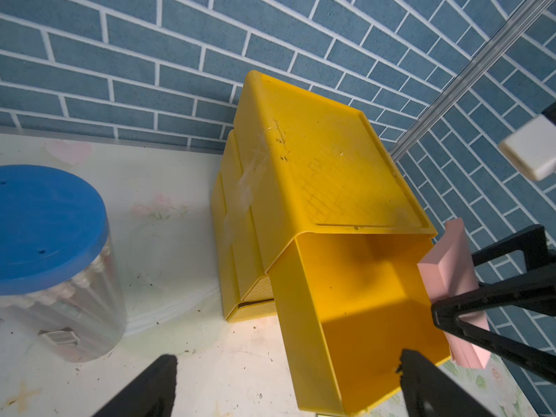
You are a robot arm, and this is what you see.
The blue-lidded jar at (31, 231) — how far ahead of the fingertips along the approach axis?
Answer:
4.1 centimetres
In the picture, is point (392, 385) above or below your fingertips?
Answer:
below
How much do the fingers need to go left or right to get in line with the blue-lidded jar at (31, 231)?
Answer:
left 12.9 centimetres
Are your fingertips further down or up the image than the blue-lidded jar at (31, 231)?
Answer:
down
